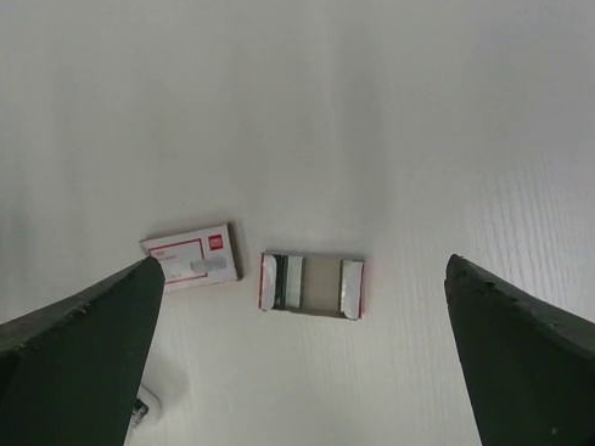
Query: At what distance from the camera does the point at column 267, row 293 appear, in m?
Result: 0.323
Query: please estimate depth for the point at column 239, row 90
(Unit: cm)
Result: 32.8
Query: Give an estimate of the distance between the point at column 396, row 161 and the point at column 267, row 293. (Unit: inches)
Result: 4.8
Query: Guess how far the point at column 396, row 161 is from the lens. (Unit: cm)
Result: 30.6
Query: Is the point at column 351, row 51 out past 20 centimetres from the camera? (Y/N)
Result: Y
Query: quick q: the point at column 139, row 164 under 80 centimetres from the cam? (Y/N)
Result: Y
